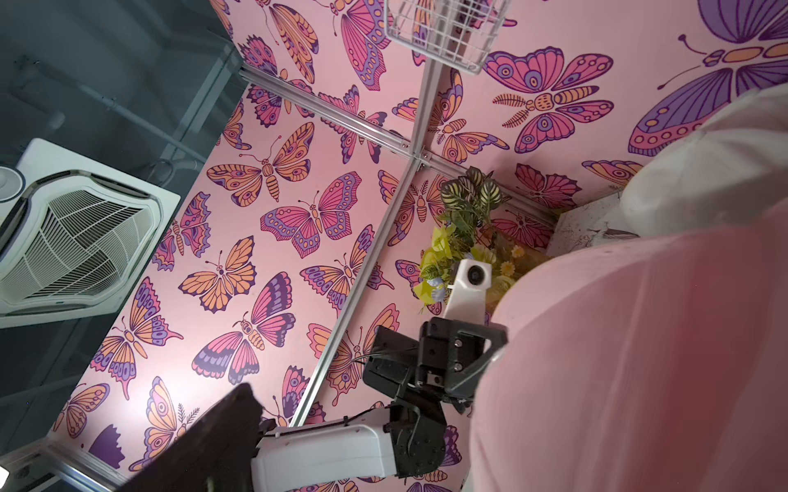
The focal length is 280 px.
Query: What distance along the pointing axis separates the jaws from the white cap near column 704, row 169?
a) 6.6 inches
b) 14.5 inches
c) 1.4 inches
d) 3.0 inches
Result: a) 6.6 inches
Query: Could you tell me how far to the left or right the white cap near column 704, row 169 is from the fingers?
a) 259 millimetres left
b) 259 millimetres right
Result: b) 259 millimetres right
